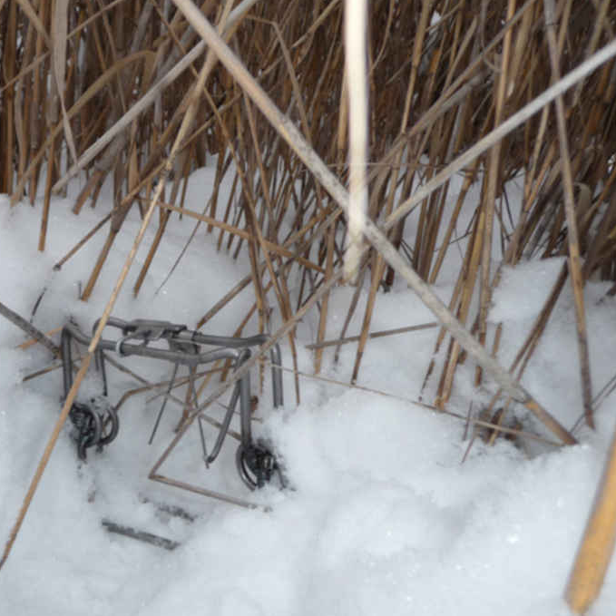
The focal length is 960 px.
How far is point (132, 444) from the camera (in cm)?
63.9
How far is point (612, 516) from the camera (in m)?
0.362
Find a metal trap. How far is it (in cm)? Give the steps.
Pixel: (190, 357)
Endpoints: (61, 352), (280, 406)
Span in pixels = sqrt((280 - 61)^2 + (406 - 352)^2) = 226 px
Real span: about 13.3 cm
Depth = focal length * real span / span in pixels = 960 * 13.3 / 226 = 56.5 cm
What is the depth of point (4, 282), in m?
0.608
